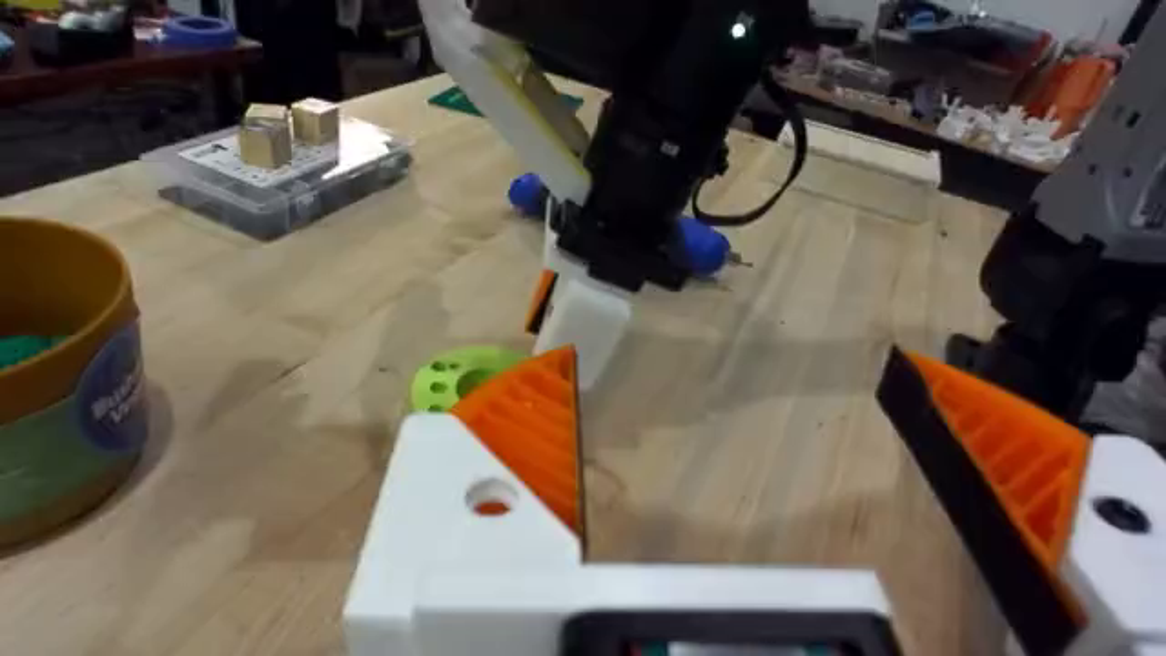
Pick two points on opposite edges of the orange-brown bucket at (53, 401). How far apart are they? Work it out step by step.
Actual size: about 13.7 cm
Opposite edges: (73, 228), (73, 518)
Size in pixels = 518 - 228 = 290 px
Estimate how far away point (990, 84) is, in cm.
191.5
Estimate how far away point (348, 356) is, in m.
0.425
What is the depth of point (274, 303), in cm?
45.9
